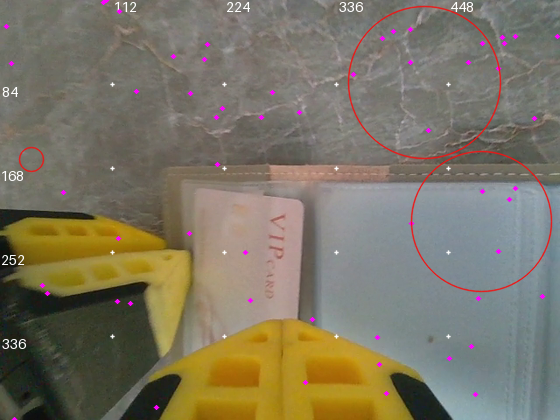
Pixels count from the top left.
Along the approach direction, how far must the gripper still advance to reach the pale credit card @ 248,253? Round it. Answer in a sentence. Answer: In the pointing direction, the distance still to close between the jaws and the pale credit card @ 248,253 is 4 cm.
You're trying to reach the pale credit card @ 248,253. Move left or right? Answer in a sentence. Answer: With the gripper as reference, the pale credit card @ 248,253 sits to the left.
